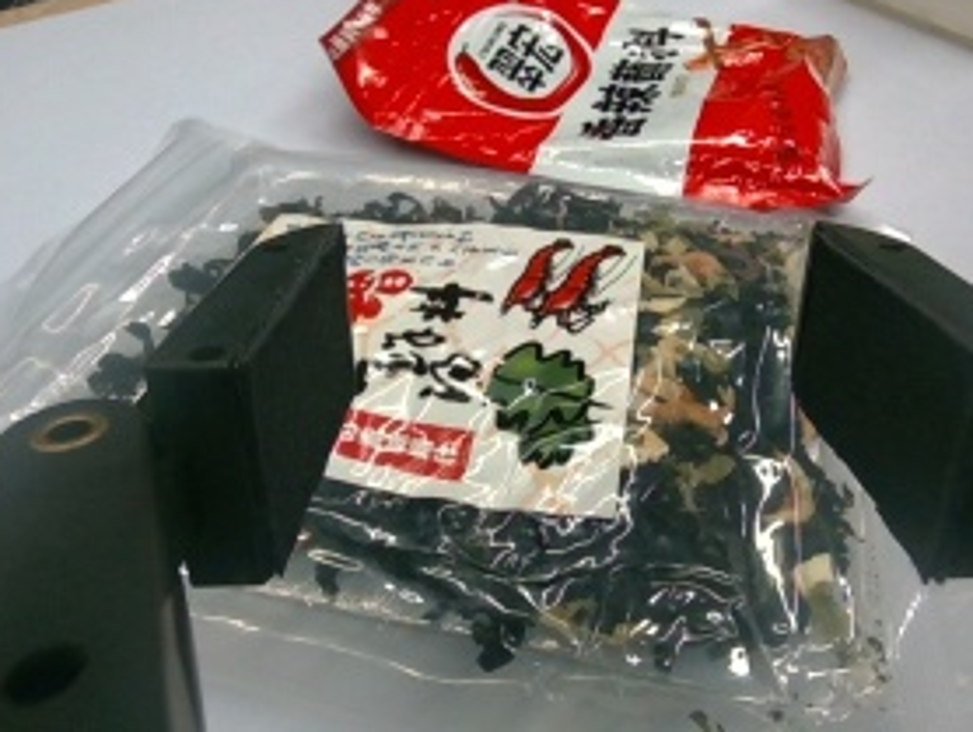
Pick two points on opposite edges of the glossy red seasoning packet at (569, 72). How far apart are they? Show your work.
Real size ~ 20.9 cm
Edges: (362, 0), (838, 167)
Apparent size = sqrt((838 - 362)**2 + (167 - 0)**2) = 504 px
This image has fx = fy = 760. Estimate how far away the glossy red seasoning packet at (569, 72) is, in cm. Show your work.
Depth = focal length * real size / apparent size = 760 * 20.9 / 504 = 31.5 cm
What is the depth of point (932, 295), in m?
0.086
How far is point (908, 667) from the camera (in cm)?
15.3
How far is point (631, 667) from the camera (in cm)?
14.7
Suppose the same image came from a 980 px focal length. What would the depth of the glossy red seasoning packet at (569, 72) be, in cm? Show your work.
Depth = focal length * real size / apparent size = 980 * 20.9 / 504 = 40.6 cm
